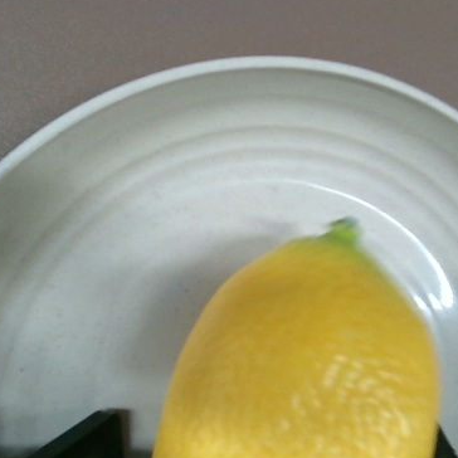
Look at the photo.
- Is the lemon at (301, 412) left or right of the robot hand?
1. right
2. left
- 1
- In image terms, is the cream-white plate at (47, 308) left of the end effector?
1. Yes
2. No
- 1
